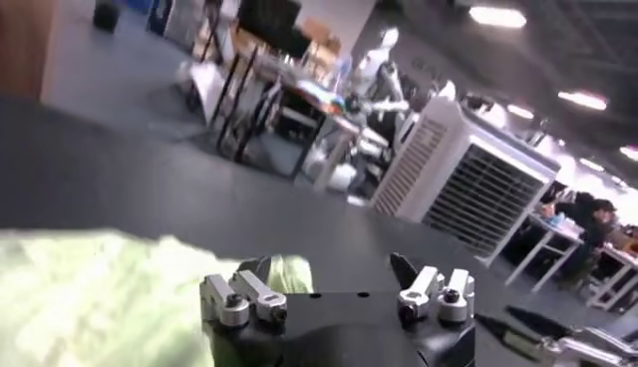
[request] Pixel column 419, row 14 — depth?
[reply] I'd estimate 604.8 cm.
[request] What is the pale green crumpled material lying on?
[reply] It is lying on the dark tabletop.
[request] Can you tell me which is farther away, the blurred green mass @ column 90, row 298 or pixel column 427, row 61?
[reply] Pixel column 427, row 61, it's more distant.
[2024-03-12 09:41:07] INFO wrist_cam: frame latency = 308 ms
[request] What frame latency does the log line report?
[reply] 308 ms
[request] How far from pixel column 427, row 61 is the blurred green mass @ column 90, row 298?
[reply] I'd say 684.4 cm.
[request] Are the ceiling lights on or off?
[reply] On.
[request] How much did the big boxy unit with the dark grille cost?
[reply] Can't tell from the photo.
